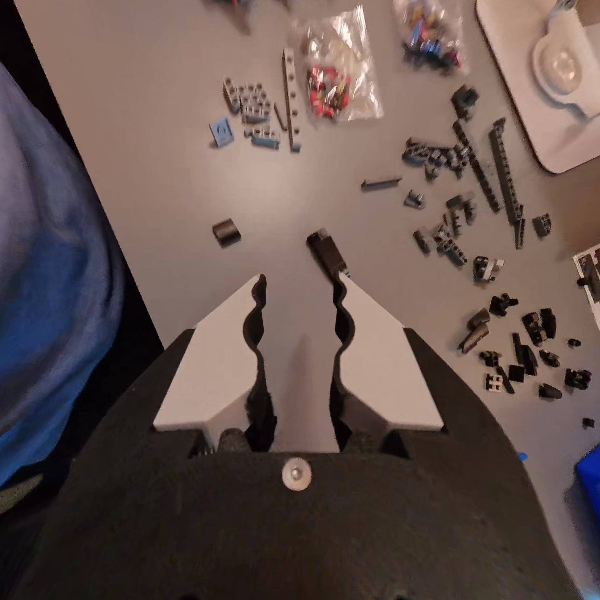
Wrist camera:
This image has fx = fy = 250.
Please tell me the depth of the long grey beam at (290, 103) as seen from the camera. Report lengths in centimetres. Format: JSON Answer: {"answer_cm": 21.2}
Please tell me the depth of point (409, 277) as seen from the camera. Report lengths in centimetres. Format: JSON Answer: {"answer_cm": 23.7}
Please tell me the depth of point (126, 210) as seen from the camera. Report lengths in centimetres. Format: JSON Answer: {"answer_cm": 18.2}
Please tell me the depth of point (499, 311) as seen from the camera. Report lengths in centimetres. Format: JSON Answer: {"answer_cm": 25.4}
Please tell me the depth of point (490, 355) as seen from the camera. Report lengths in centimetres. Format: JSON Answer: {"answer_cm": 24.5}
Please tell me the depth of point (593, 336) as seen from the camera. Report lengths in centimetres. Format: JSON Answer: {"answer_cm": 29.2}
